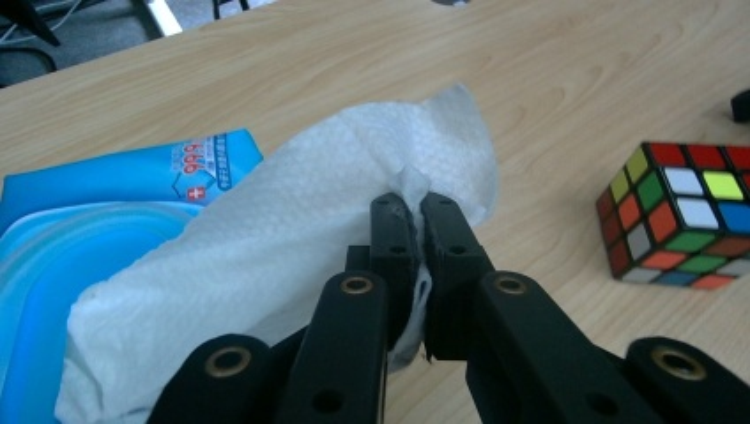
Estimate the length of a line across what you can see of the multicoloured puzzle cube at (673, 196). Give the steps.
Real size ~ 7.5 cm
Endpoints: (673, 143), (673, 283)
Size in the image = 283 - 143 = 140 px
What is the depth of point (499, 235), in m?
0.229
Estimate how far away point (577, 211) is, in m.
0.240
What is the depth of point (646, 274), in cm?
20.4
